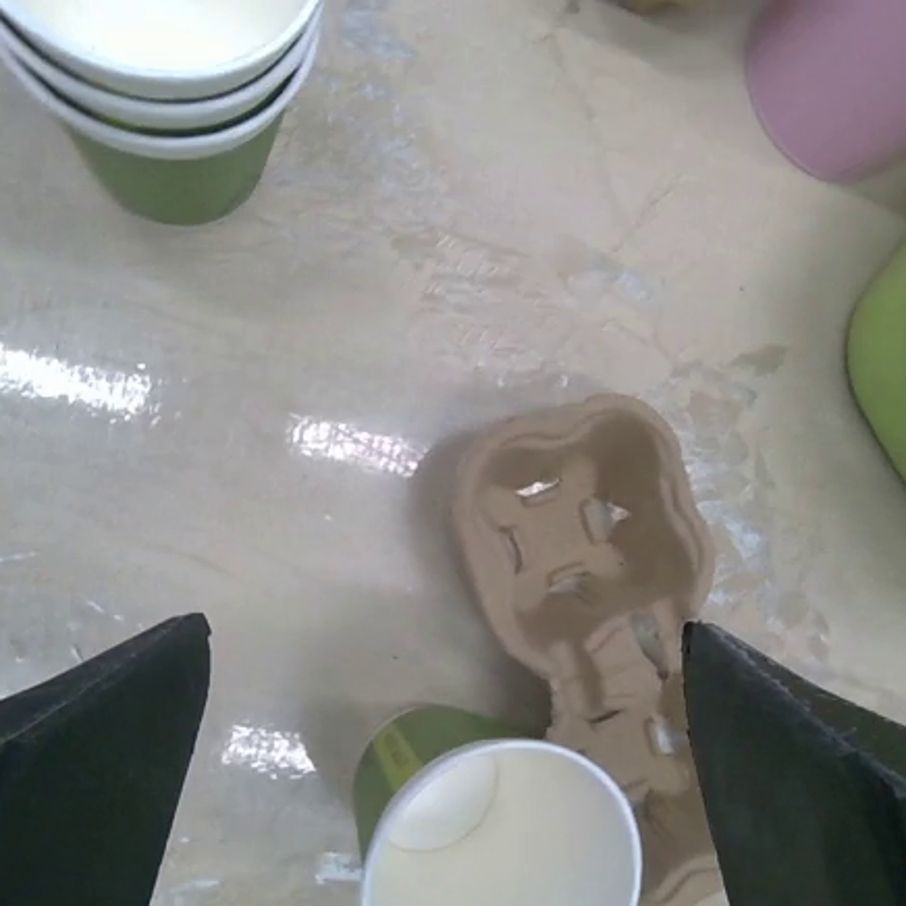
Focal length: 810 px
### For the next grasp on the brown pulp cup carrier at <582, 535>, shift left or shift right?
right

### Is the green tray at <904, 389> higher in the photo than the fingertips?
yes

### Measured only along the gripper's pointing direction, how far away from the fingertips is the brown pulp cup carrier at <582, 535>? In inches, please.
6.0 in

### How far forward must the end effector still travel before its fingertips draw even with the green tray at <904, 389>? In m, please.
0.197 m

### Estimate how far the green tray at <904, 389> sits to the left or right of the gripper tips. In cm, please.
19.7 cm right

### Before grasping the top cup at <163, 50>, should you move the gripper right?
no

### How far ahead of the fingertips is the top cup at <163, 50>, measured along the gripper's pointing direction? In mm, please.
122 mm

